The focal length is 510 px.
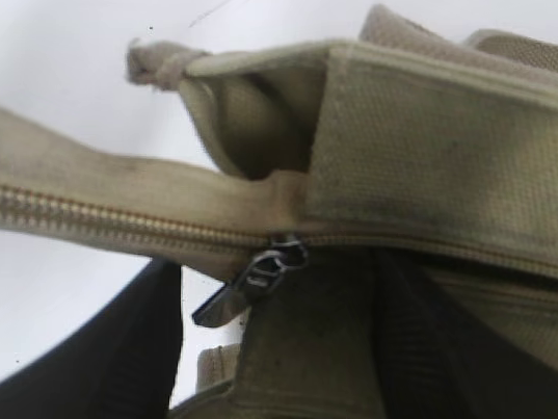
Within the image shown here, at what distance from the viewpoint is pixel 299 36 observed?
264 millimetres

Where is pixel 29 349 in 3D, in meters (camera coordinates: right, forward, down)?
(-0.141, 0.297, 0.079)

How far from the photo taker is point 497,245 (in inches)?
4.18

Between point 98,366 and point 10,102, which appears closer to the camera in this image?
point 98,366

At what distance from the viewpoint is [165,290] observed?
0.339ft

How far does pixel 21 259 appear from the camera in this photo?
28.9 centimetres

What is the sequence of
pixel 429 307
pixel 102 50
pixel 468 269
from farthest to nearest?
1. pixel 102 50
2. pixel 468 269
3. pixel 429 307

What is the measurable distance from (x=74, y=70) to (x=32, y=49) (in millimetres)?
24

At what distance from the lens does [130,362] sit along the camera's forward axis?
0.083 m

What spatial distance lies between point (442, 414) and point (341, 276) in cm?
4.8

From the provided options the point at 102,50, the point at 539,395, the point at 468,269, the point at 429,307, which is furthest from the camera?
the point at 102,50

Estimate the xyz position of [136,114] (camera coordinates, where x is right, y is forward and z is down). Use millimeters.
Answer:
(-77, 274, -51)

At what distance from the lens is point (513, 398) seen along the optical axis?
0.215 ft

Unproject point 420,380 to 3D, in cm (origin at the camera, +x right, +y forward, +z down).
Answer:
(2.4, 8.7, 2.8)

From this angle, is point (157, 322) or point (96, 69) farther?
point (96, 69)

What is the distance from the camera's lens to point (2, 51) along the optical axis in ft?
0.884

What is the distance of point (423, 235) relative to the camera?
4.21 inches

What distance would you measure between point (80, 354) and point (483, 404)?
0.057m

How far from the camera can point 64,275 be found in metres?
0.289

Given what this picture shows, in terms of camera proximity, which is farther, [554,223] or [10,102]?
[10,102]

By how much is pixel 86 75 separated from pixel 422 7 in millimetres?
180

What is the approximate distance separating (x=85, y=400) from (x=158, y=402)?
0.037 metres

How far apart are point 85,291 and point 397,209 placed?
0.233 m
